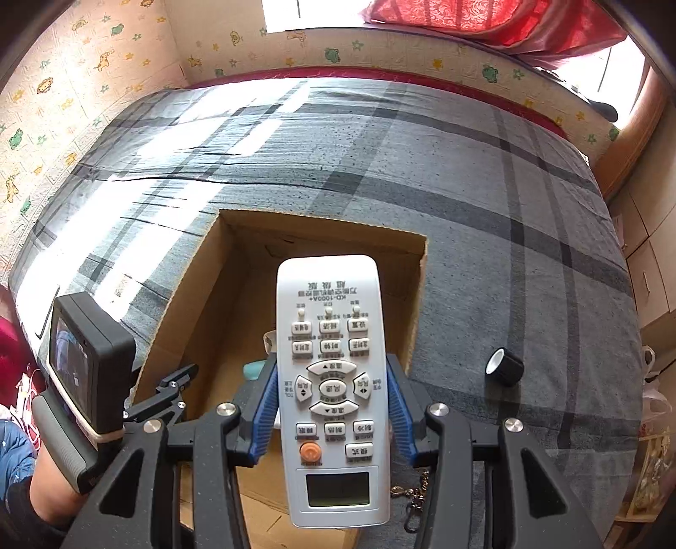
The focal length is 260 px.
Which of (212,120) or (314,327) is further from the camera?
(212,120)

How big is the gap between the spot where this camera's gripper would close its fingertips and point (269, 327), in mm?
192

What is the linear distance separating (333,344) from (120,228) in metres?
0.594

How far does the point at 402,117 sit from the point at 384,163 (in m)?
0.212

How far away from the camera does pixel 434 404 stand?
80 millimetres

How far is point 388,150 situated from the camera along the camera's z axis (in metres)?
0.447

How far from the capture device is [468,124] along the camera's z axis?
1.594 ft

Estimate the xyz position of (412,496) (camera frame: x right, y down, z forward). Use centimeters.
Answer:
(8.4, 21.6, 20.5)

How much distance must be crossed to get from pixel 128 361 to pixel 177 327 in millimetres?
111

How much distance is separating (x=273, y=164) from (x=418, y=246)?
37.7cm

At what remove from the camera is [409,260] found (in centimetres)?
23.8

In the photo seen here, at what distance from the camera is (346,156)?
0.443m

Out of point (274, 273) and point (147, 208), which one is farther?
point (147, 208)

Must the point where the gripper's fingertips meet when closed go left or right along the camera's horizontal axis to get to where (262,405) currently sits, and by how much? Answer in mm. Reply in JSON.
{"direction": "left", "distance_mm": 26}

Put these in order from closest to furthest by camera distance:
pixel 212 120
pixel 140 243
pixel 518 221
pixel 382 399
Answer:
1. pixel 382 399
2. pixel 518 221
3. pixel 140 243
4. pixel 212 120

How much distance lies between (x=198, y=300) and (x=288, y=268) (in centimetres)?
16.9

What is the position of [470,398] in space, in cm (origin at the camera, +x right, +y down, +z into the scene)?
(15.3, 11.8, 24.6)

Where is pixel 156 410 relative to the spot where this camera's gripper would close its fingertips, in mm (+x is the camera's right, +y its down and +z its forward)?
(-147, 60, 33)

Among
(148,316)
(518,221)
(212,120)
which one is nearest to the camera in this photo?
(148,316)

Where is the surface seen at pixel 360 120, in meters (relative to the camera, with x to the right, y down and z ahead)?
(0.063, -0.403, 0.508)

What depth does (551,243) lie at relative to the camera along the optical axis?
0.330m

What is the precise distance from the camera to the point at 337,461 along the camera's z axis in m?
0.092

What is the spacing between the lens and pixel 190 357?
238 millimetres

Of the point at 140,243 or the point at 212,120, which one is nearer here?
the point at 140,243

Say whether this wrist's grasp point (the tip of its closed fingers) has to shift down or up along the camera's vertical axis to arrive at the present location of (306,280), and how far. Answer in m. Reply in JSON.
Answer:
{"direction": "up", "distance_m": 0.042}

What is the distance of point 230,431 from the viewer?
7.1 cm

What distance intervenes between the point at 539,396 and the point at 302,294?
12.61 inches
